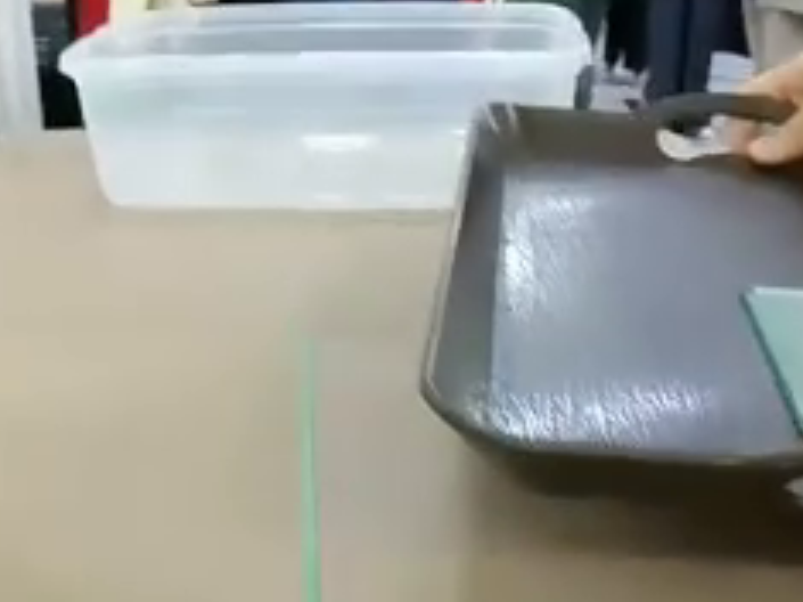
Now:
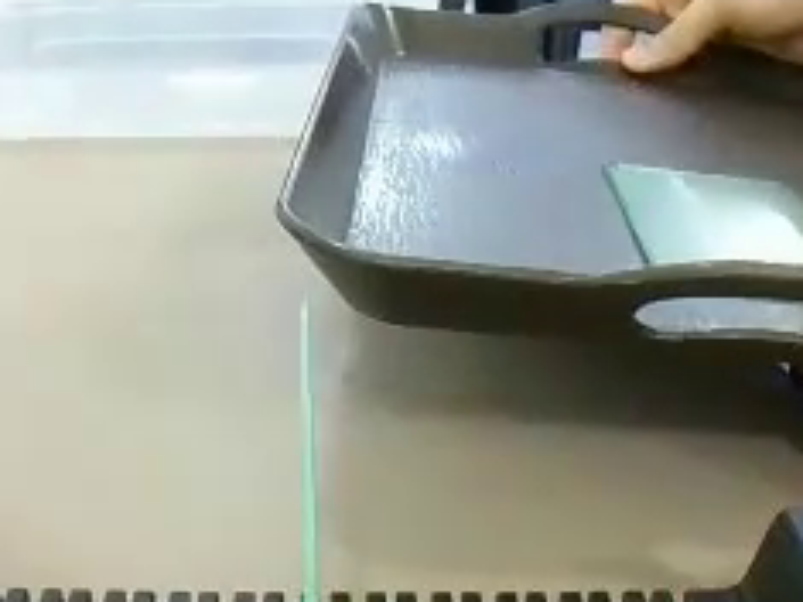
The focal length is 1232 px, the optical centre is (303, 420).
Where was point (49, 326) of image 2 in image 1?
[178, 433]
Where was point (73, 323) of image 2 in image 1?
[203, 430]
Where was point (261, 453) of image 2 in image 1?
[391, 590]
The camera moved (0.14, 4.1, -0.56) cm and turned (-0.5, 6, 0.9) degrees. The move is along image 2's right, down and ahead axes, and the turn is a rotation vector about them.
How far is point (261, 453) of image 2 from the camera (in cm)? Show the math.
In image 1: (391, 590)
Lens distortion: small
Corrected for the turn = (391, 590) rotated by (0.5, -6, -0.9) degrees = (264, 578)
Parallax in y = 578 - 453 = 125 px
Pixels from centre = 578 - 420 = 158 px
Depth = (focal length * move down - pixels from centre * move ahead) / parallax = (1232 * 4.1 - 158 * (-0.56)) / 125 = (5051.2 - (-88.48)) / 125 = 5139.68 / 125 = 41.1 cm
